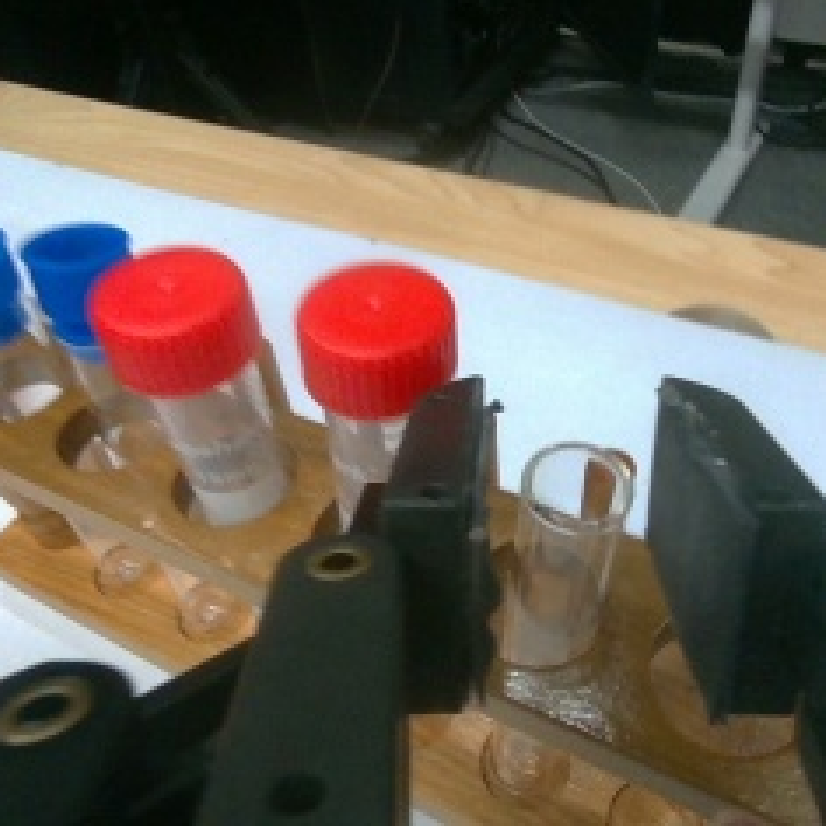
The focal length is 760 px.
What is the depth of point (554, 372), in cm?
27.7
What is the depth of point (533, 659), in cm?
11.1
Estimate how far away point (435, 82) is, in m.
1.51
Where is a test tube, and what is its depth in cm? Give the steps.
Pixel: (376, 316)
Edge pixels: (318, 404), (454, 370)
Span in pixels = √((454 - 318)² + (404 - 370)²) = 140 px
Physical span ≈ 1.8 cm
Depth = focal length × physical span / span in pixels = 760 × 1.8 / 140 = 9.8 cm
